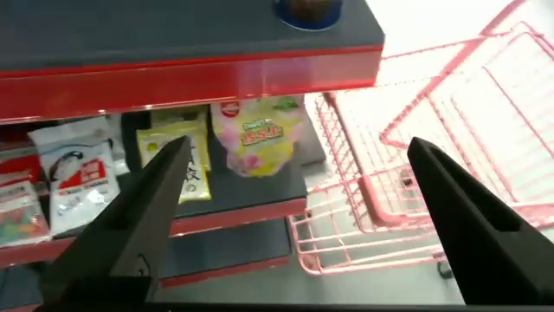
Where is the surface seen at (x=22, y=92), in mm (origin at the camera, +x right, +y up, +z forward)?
(-190, 48, 213)

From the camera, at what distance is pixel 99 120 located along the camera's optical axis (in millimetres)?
587

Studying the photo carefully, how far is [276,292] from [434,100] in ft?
2.57

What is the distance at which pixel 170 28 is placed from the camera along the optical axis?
23.2cm

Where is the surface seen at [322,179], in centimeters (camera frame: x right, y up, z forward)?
(20.1, -9.9, 121.7)

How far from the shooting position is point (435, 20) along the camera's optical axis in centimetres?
196.3

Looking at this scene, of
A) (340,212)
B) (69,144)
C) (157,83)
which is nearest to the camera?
(157,83)

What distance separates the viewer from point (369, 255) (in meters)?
1.07

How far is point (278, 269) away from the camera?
1.02 meters

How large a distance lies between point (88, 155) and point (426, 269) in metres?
1.18

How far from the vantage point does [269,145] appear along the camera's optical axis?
55.0 centimetres

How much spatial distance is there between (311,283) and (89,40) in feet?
3.29

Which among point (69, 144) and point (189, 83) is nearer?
point (189, 83)

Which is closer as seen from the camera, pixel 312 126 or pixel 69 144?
pixel 69 144

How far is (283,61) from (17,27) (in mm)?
210

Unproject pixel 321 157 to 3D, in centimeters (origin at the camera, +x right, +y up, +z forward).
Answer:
(20.3, -0.3, 125.8)

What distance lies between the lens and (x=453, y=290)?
1064mm

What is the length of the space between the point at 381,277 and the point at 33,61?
1.15 m

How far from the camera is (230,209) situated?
0.59m

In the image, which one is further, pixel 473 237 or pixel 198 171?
pixel 198 171

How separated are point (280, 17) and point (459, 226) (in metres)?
0.23

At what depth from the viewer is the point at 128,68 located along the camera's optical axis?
219 mm

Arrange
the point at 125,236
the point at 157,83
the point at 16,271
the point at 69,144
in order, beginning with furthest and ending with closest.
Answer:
1. the point at 16,271
2. the point at 69,144
3. the point at 157,83
4. the point at 125,236
